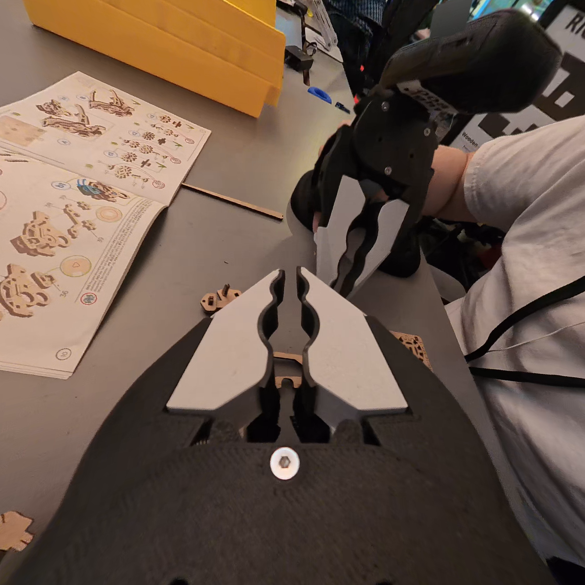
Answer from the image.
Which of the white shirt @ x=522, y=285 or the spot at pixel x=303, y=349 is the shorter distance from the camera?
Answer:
That's the spot at pixel x=303, y=349.
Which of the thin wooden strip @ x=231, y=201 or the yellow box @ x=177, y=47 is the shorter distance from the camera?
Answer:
That's the thin wooden strip.
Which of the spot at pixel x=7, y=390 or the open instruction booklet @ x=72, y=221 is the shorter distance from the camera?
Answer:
That's the spot at pixel x=7, y=390.
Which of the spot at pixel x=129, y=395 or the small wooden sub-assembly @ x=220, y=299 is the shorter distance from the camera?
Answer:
That's the spot at pixel x=129, y=395.
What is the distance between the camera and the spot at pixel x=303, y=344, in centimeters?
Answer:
It's about 19.9 cm away.
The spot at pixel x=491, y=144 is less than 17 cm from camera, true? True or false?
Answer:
false
